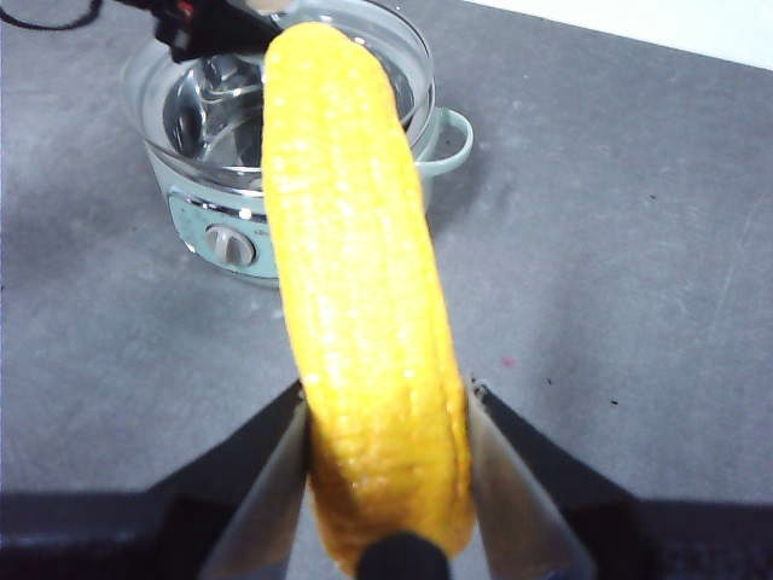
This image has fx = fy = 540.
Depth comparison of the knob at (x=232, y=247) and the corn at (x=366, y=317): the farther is the knob.
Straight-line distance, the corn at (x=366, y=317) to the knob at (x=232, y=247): 32.5 cm.
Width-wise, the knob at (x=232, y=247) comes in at 3.9 cm.
